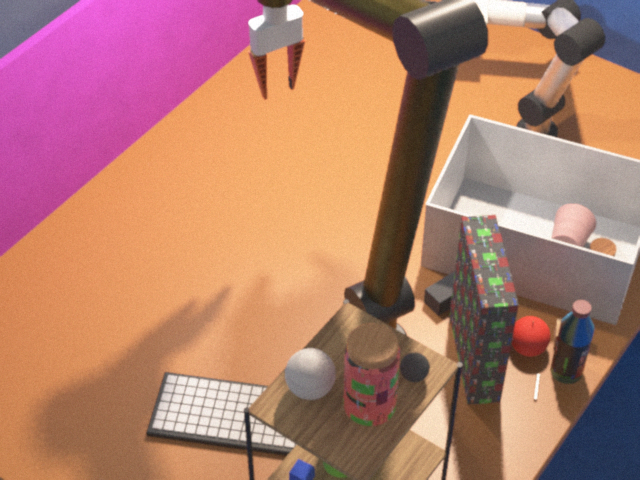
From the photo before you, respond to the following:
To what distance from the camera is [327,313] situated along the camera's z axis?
90.89 inches

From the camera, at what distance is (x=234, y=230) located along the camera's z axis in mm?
2449

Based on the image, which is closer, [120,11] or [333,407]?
[333,407]

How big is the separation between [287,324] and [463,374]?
337mm

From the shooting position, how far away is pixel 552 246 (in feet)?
7.253

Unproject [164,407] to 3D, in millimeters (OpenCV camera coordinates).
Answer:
(-268, 288, 2148)

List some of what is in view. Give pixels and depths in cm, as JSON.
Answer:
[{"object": "bottle", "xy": [573, 344], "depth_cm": 211.8}, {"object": "ball", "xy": [414, 367], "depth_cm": 163.8}]

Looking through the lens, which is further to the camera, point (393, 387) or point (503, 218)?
point (503, 218)

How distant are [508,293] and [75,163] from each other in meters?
0.952

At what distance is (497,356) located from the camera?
2073 millimetres

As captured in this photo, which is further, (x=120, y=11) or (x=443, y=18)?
(x=120, y=11)

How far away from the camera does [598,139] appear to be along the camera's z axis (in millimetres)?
2624

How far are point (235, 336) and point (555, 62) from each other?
81.5cm

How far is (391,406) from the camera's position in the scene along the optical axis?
1601 mm

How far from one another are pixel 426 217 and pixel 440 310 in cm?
17.3

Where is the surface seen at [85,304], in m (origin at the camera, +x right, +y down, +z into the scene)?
(-0.437, 0.120, 2.323)

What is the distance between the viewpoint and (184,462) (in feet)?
6.868

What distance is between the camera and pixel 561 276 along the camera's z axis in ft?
7.401
